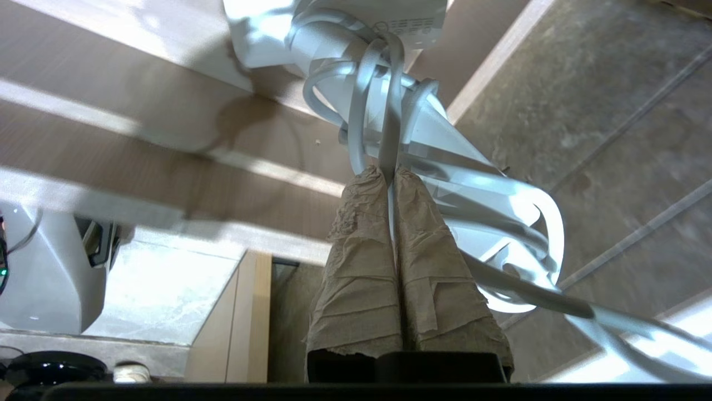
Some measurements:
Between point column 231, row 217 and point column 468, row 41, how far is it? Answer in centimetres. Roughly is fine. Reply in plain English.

The straight-line distance between point column 468, row 41 and point column 231, row 217 is 28 centimetres.

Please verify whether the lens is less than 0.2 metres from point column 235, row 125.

no

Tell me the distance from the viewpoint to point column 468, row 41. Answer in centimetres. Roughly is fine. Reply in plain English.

Along the camera's viewing axis, point column 468, row 41 is 35 centimetres out.

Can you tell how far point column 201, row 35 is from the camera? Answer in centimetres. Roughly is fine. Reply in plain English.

The camera is separated from point column 201, row 35 by 39 centimetres.

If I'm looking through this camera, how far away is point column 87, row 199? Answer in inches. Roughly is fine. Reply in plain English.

Point column 87, row 199 appears at a camera distance of 11 inches.

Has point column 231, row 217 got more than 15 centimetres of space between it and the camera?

yes

